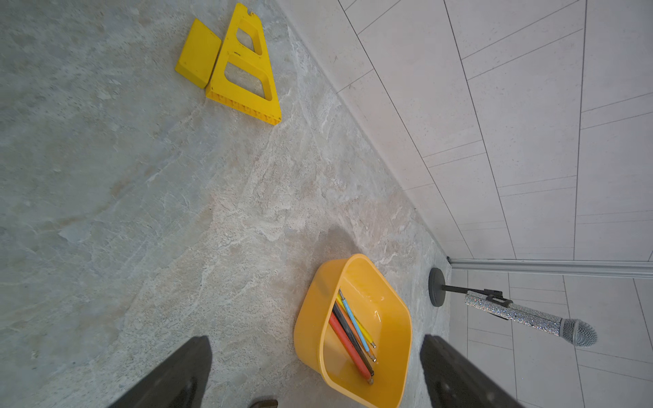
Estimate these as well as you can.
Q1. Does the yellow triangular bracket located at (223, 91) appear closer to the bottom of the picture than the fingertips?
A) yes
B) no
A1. B

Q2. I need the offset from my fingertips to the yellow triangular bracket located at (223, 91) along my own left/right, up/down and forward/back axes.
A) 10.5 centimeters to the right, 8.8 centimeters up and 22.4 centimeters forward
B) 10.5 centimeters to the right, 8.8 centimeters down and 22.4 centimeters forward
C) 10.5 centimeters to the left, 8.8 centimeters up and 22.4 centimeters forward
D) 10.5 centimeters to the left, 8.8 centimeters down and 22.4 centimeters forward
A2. C

